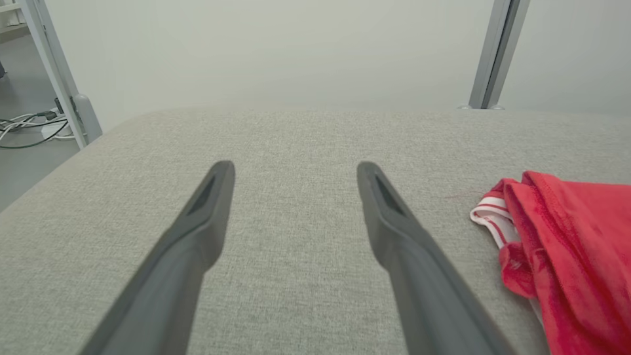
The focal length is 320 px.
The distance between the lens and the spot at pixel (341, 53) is 68.2 cm.
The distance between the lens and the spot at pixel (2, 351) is 18.1 cm.
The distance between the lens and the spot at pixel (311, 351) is 17.9 cm.
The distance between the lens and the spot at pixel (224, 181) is 8.9 cm.
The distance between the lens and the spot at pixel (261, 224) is 25.0 cm.
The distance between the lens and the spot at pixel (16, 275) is 22.5 cm.
